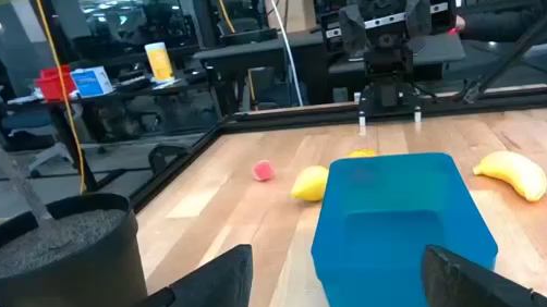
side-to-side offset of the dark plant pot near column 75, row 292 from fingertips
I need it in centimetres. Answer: 17.7 cm left
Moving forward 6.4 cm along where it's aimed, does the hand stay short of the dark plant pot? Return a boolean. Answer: true
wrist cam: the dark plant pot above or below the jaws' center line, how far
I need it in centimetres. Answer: 9.3 cm down
